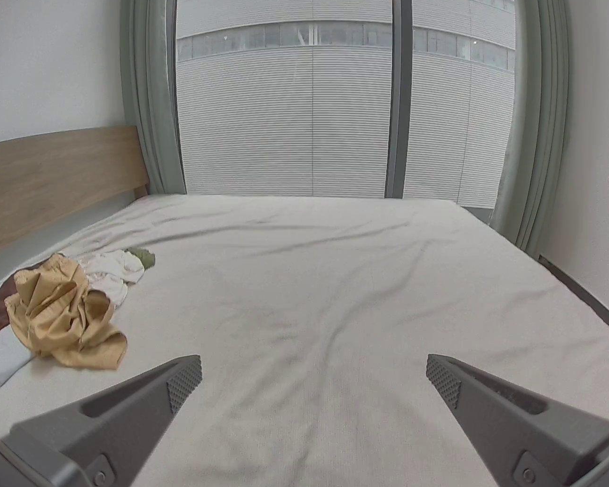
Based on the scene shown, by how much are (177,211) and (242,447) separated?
1131 mm

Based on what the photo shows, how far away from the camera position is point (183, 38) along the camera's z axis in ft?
3.908

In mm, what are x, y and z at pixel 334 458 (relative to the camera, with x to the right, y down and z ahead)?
(36, 269, 244)

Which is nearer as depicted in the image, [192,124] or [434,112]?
[434,112]

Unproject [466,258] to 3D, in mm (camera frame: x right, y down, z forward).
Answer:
(518, 49, 690)

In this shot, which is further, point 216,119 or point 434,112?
point 216,119

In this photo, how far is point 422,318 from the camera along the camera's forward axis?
1.539ft

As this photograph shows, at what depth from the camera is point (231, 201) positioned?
1.288 metres

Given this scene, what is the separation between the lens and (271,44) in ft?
3.921

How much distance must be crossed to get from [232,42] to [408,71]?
106.7cm

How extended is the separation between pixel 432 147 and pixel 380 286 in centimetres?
111.0

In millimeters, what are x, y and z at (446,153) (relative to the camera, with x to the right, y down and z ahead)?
(843, -535, 1263)

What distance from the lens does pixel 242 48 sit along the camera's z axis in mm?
1215

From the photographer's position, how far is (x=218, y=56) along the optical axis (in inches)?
48.76

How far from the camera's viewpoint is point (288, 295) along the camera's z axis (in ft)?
1.843

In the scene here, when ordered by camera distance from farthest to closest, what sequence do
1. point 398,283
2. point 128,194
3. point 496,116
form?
point 128,194
point 496,116
point 398,283

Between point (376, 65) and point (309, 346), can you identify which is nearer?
point (309, 346)

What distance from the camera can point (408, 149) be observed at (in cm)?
129.1

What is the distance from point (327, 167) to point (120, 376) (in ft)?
4.623

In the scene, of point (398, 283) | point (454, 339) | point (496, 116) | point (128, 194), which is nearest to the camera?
point (454, 339)

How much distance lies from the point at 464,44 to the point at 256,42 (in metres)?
1.242

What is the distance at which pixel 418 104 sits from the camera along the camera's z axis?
1178mm

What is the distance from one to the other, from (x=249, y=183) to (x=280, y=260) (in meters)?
0.981
